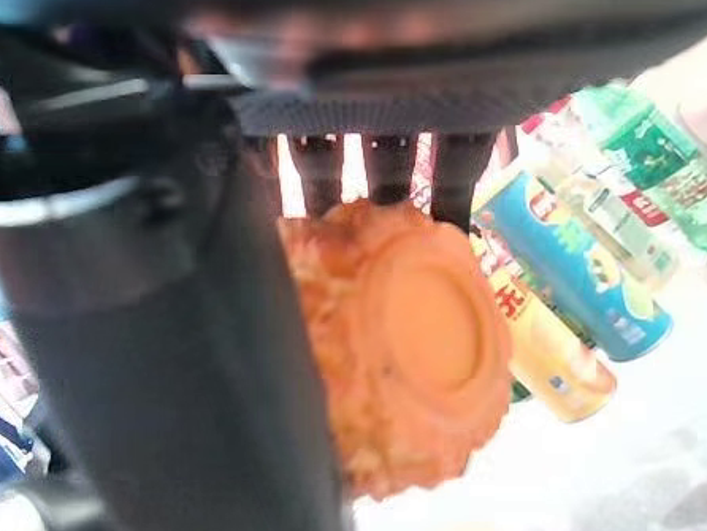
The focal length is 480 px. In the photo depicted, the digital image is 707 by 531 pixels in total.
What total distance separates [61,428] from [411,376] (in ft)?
0.217

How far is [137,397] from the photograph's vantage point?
0.196ft

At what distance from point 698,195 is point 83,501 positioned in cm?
45.5

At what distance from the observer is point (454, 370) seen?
0.112 metres

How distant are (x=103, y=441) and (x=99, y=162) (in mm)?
37

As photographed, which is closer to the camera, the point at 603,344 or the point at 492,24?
the point at 492,24

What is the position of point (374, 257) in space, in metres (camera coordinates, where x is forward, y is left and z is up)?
(0.108, -0.005, 0.002)

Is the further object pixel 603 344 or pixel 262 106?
pixel 603 344

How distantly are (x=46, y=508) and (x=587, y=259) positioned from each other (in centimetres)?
37.2

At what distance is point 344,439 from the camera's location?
97 mm

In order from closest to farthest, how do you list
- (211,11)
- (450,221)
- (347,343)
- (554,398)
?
1. (211,11)
2. (347,343)
3. (450,221)
4. (554,398)

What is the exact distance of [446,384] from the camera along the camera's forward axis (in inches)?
4.30

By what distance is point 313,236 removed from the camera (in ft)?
0.362

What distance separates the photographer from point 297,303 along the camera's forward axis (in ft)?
0.243

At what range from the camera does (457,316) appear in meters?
0.115

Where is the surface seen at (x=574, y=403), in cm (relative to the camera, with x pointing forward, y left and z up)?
(34.7, -15.8, -9.9)

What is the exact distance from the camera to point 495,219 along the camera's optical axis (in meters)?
0.372
